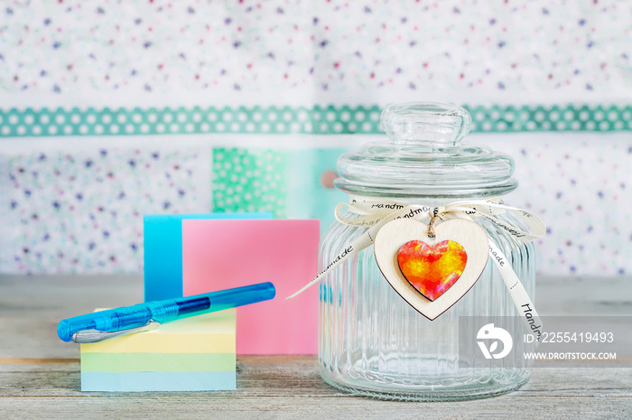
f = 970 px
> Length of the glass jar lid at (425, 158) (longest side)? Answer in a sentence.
The estimate for the length of the glass jar lid at (425, 158) is 9.2 centimeters.
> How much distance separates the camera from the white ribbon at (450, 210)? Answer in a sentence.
The white ribbon at (450, 210) has a depth from the camera of 50.5 centimeters.
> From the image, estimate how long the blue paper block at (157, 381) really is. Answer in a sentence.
In the real world, the longest dimension of the blue paper block at (157, 381) is about 8.2 centimeters.
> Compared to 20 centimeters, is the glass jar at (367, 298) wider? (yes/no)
no
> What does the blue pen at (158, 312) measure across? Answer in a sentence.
The breadth of the blue pen at (158, 312) is about 1.3 centimeters.
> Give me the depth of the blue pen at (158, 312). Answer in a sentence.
The photo places the blue pen at (158, 312) at a depth of 53.2 centimeters.
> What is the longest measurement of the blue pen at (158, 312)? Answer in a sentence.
Tip to tip, the blue pen at (158, 312) measures about 12.0 centimeters.
